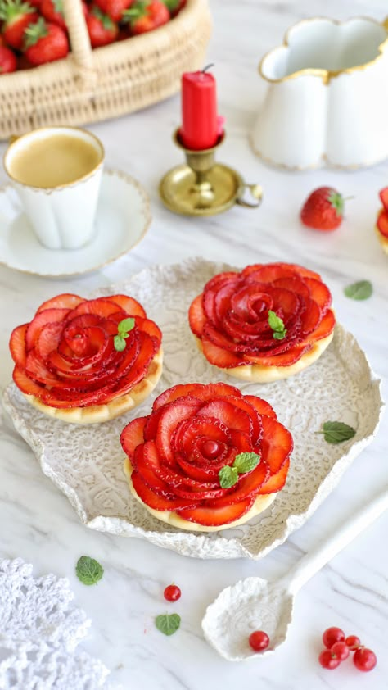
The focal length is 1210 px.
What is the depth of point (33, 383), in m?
0.80
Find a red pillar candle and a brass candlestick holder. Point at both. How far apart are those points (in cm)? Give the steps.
Red pillar candle: pixel (199, 111), depth ~ 91.6 cm
Brass candlestick holder: pixel (205, 184), depth ~ 97.7 cm
Offset across the image ~ 4.8 cm
Depth offset = 97.7 - 91.6 = 6.1 cm
Straight-line distance = sqrt(offset across the image**2 + depth offset**2) = sqrt(4.8**2 + 6.1**2) = 7.8 cm
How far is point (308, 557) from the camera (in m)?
0.74
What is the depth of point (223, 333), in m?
0.82
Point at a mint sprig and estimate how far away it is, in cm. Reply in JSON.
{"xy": [237, 469], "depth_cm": 73.0}
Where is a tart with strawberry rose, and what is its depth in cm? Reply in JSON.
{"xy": [207, 456], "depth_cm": 73.7}
